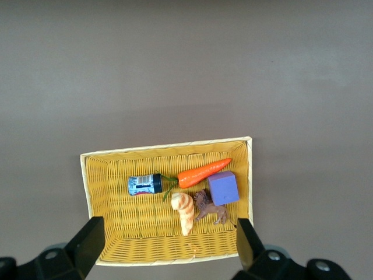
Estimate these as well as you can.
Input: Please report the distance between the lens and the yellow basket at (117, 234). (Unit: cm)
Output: ~59.2 cm
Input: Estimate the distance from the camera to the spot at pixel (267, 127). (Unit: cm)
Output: ~57.2 cm
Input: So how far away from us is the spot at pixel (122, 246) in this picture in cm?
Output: ~57.8 cm
